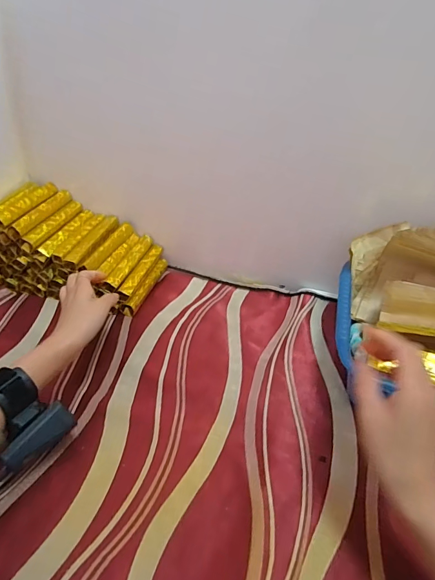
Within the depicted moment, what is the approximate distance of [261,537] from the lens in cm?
34.4

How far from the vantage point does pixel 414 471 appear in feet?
0.94

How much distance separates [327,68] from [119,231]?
750mm

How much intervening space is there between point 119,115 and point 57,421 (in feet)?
2.48

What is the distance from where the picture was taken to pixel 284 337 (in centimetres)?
54.0

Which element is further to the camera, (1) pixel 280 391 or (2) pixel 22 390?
(1) pixel 280 391

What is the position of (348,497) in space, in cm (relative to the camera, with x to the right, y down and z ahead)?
(12.6, 20.2, 37.3)

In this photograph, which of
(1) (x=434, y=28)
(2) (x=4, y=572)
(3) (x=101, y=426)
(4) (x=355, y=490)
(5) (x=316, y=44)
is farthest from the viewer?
(5) (x=316, y=44)

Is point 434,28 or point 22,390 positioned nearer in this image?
point 22,390

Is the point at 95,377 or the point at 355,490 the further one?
the point at 95,377

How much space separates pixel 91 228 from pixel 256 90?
26.53 inches

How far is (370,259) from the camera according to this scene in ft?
1.79

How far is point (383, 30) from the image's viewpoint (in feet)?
2.87

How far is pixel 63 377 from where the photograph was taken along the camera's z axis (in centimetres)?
46.9

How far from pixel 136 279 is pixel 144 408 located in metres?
0.20

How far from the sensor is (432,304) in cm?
45.0

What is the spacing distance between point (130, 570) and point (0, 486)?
0.15 metres

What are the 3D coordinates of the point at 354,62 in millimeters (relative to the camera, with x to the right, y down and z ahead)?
(349, -584, 926)

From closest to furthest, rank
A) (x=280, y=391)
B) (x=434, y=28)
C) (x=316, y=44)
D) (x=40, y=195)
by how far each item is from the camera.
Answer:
(x=280, y=391)
(x=40, y=195)
(x=434, y=28)
(x=316, y=44)

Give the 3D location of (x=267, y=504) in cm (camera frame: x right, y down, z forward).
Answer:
(4.7, 20.6, 36.5)

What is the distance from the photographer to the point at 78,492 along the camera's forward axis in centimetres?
36.8

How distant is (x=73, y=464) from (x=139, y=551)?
109 millimetres

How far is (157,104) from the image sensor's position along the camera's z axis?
93.5 cm
